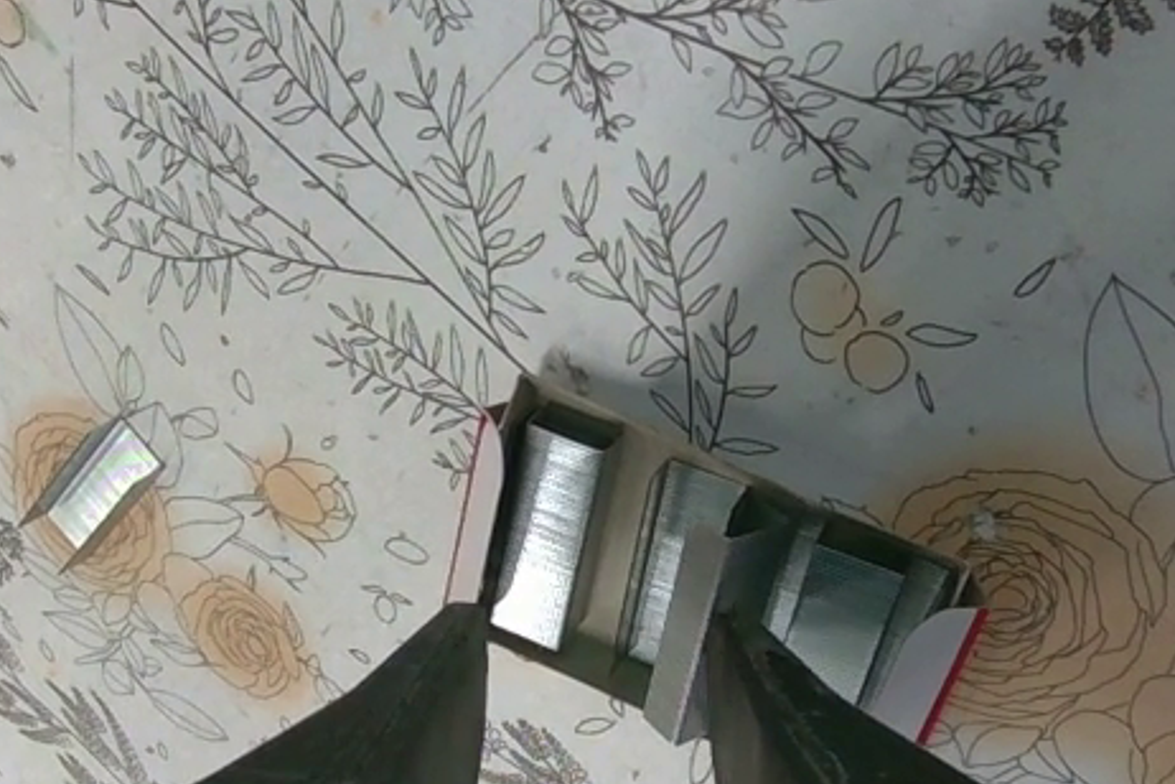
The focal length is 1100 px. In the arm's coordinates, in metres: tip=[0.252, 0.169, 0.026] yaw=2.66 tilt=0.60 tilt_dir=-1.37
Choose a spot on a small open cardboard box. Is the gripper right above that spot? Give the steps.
Small open cardboard box: pixel (647, 441)
Spot straight below the gripper: (626, 591)
Gap right in the image ≈ 0.000 m
Gap up in the image ≈ 0.020 m
Image right, in the arm's axes = (cos(yaw), sin(yaw)) = (cos(2.66), sin(2.66)) = (-0.886, 0.463)
Image up, in the arm's axes = (-sin(yaw), cos(yaw)) = (-0.463, -0.886)
Move = gap right · image right + gap up · image up = 0.000 · (-0.886, 0.463) + 0.020 · (-0.463, -0.886) = (-0.009, -0.018) m
Target = tip + move = (0.252, 0.169) + (-0.009, -0.018) = (0.243, 0.151) m
Length of the move = √((-0.009)² + (-0.018)²) = 0.02012 m
Lined up (within 0.02 m)? 0.02012 ≥ 0.02, so no
